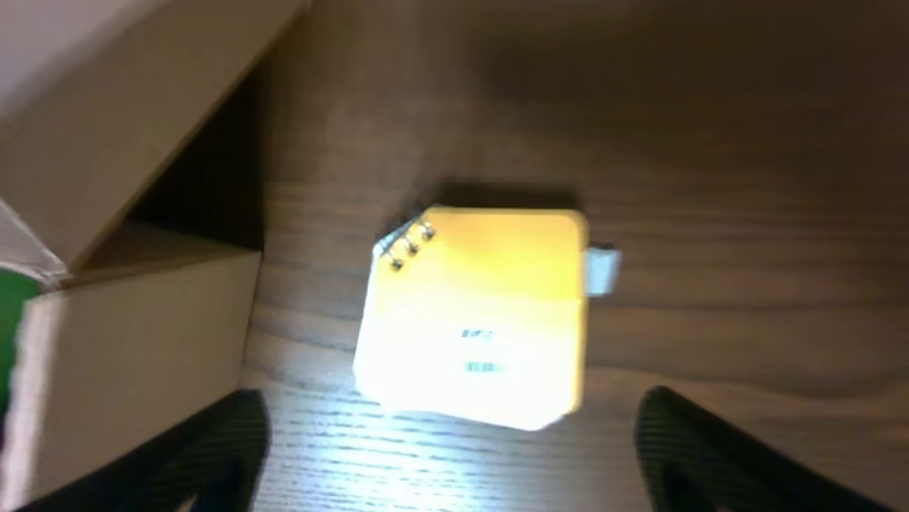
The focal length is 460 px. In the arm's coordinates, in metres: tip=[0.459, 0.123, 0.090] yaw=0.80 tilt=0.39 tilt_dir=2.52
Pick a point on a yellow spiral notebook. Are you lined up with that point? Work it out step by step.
Yellow spiral notebook: pixel (472, 340)
Spot straight below the gripper: (464, 336)
Error right in the image ≈ 0.004 m
Error up in the image ≈ -0.002 m
Image right, in the arm's axes = (cos(yaw), sin(yaw)) = (cos(0.80), sin(0.80)) = (0.697, 0.717)
Image up, in the arm's axes = (-sin(yaw), cos(yaw)) = (-0.717, 0.697)
Move = error right × image right + error up × image up = 0.004 × (0.697, 0.717) + (-0.002) × (-0.717, 0.697) = (0.004, 0.001) m
New position = tip + move = (0.459, 0.123) + (0.004, 0.001) = (0.463, 0.124) m
Distance to move = √(0.004² + 0.001²) = 0.004 m
Lined up (within 0.02 m)? 0.004 < 0.02, so yes
